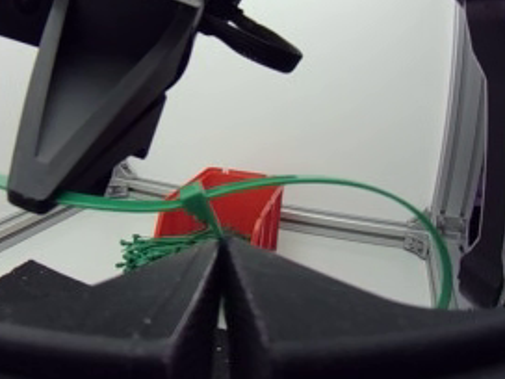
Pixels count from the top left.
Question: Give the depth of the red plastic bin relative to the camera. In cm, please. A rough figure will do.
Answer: Roughly 72 centimetres

